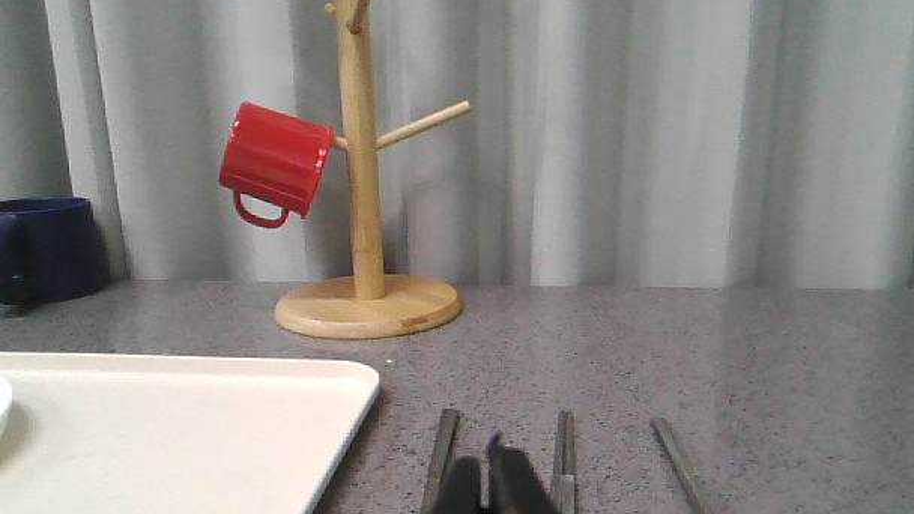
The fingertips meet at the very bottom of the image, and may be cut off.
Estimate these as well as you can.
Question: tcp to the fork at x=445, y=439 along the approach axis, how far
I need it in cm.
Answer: 23.9 centimeters

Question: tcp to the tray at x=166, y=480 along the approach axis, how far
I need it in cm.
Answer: 20.1 centimeters

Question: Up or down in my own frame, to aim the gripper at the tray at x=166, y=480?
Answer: down

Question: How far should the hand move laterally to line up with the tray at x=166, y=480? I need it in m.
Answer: left: 0.151 meters

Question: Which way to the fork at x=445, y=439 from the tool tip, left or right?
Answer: left

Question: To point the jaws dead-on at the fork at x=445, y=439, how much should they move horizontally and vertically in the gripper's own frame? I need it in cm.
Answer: left: 2.1 centimeters, down: 13.0 centimeters

